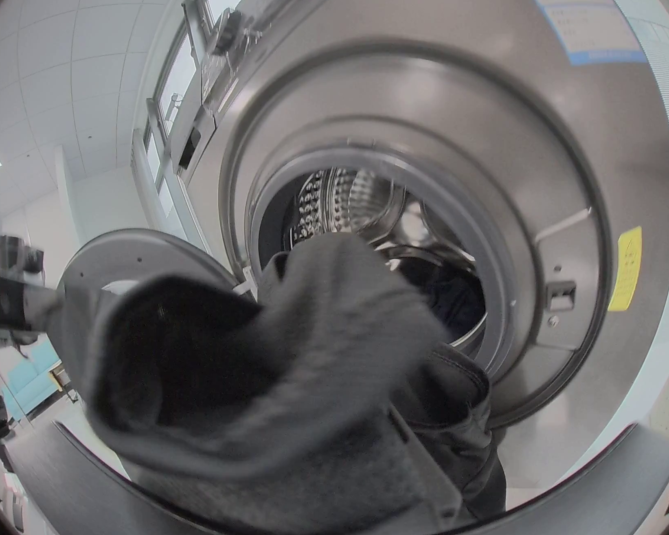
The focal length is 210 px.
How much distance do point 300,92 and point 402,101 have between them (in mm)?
88

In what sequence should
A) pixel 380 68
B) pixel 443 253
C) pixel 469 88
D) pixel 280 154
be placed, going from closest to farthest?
pixel 469 88 → pixel 380 68 → pixel 280 154 → pixel 443 253

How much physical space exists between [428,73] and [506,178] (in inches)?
3.06

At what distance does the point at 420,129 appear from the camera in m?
0.112

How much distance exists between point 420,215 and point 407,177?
0.304 m

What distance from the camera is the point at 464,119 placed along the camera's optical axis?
3.66 inches

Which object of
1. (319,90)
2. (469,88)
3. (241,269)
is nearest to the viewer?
(469,88)

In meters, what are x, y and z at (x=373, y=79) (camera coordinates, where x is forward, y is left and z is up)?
(0.108, -0.025, 0.124)

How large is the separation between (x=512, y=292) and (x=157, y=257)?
0.427 m

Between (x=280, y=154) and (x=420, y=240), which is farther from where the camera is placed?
(x=420, y=240)

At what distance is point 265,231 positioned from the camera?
269mm

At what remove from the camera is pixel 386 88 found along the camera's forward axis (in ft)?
0.353

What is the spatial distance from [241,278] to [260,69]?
30.7cm

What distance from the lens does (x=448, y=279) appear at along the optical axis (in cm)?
43.4

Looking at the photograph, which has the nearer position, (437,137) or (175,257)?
(437,137)

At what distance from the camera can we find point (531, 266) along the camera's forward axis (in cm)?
10.6

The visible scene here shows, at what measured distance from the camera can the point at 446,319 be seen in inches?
15.32

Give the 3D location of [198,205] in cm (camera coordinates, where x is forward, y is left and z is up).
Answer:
(34.0, 25.0, 11.2)

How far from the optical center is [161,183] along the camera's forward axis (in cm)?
240.2

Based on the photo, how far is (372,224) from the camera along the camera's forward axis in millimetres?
486

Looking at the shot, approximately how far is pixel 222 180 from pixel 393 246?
371 mm

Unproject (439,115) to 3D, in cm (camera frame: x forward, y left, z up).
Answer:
(10.0, -6.3, 9.1)

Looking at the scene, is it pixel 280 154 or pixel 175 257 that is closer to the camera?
pixel 280 154
